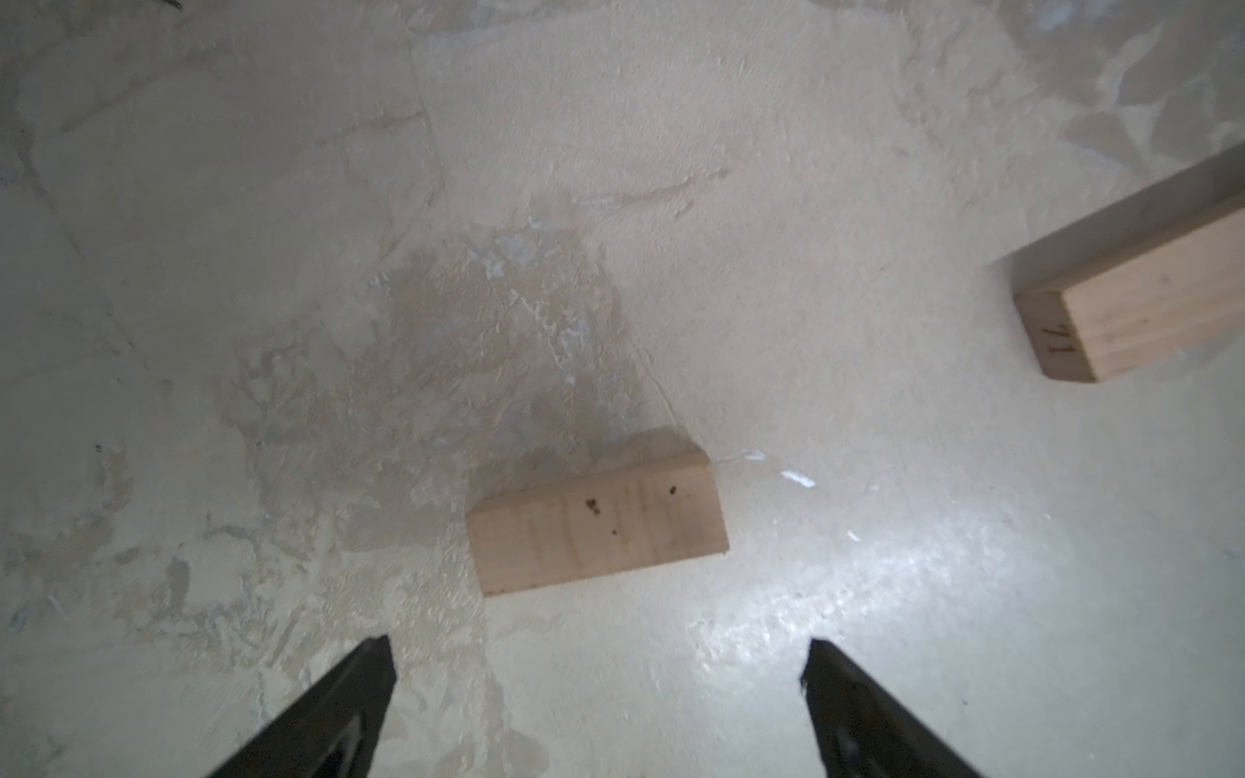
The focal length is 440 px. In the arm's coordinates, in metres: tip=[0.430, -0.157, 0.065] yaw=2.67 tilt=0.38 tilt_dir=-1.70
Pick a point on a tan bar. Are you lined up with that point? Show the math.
Tan bar: at (597, 522)
Going straight down, the gripper lands at: (609, 550)
Error right in the picture ≈ -0.004 m
Error up in the picture ≈ 0.007 m
Picture right, in the arm's axes = (cos(yaw), sin(yaw)) = (cos(2.67), sin(2.67)) = (-0.891, 0.454)
Picture up, in the arm's axes = (-sin(yaw), cos(yaw)) = (-0.454, -0.891)
Move = error right × picture right + error up × picture up = -0.004 × (-0.891, 0.454) + 0.007 × (-0.454, -0.891) = (0.000, -0.008) m
Target = tip + move = (0.430, -0.157) + (0.000, -0.008) = (0.430, -0.165) m
Distance to move = √(0.000² + (-0.008)²) = 0.008 m
Lined up (within 0.02 m)? 0.008 < 0.02, so yes
